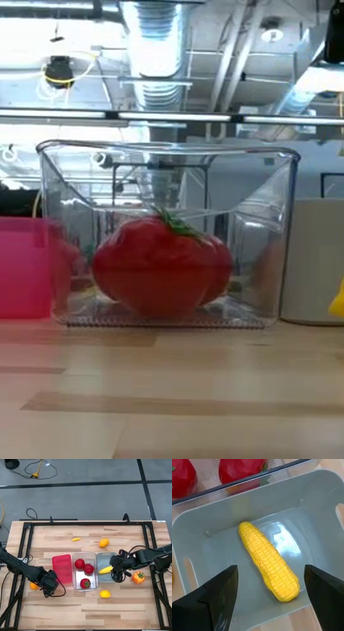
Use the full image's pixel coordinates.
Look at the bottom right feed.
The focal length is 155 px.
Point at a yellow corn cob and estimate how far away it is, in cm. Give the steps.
Pixel: (267, 561)
Opposite edges: (239, 525), (294, 598)
Size in pixels = √((294 − 239)² + (598 − 525)²) = 91 px
Physical size ≈ 12.1 cm
Distance from the camera = focal length × physical size ÷ size in pixels = 155 × 12.1 ÷ 91 = 20.6 cm
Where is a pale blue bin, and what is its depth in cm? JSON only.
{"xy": [312, 521], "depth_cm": 23.7}
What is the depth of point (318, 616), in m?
0.087
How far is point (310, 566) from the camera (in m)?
0.103
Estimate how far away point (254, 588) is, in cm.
22.1
